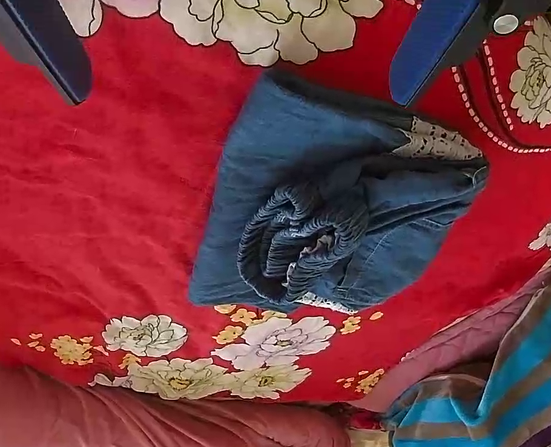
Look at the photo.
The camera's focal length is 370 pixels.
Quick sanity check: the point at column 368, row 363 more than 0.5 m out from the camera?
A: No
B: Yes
B
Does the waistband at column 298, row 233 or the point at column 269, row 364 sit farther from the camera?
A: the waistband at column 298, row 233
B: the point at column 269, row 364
B
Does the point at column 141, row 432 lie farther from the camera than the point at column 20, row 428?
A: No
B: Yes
B
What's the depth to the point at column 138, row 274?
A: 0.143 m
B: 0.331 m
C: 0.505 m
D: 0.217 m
B
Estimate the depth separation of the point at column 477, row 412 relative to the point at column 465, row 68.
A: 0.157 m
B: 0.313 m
B
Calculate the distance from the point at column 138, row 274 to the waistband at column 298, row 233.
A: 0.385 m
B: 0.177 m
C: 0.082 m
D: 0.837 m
B
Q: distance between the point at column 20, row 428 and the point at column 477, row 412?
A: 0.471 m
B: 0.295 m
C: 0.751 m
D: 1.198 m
C
